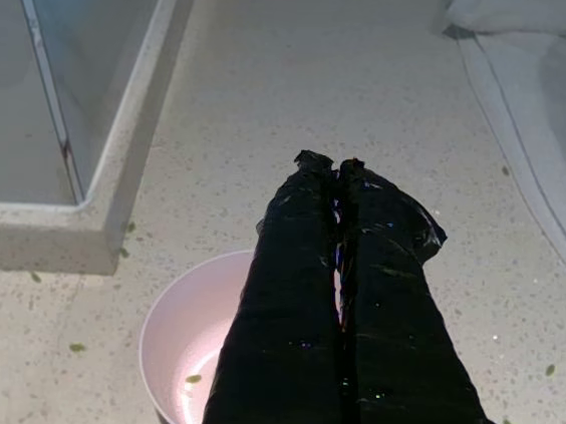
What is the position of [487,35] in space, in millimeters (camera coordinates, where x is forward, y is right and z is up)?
(612, 187, 161)

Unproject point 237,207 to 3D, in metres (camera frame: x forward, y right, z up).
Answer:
(0.447, -0.031, 0.002)

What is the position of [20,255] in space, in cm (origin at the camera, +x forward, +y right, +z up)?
(38.9, -15.8, -2.6)

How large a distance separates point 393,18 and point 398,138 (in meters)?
0.188

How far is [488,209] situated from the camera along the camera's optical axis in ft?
1.487

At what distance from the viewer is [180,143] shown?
49.6 cm

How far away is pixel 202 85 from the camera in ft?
1.812

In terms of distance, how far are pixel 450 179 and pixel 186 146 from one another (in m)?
0.195

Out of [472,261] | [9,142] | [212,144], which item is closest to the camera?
[9,142]

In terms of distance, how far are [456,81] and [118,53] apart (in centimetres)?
28.5

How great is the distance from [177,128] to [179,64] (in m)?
0.094

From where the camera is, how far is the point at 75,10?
0.356 meters

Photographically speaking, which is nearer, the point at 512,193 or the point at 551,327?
the point at 551,327

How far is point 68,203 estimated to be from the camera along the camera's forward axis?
38.0 centimetres

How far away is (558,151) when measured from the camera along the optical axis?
0.496 metres

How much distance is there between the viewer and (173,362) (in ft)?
1.118

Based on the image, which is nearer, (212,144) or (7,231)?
(7,231)

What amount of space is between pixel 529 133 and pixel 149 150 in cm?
29.0

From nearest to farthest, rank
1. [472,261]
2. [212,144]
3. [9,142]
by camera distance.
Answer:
[9,142] < [472,261] < [212,144]

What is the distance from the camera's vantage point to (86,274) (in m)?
0.398

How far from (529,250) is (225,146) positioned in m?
0.226

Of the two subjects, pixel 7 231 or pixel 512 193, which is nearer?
pixel 7 231

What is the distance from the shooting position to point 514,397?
0.350m
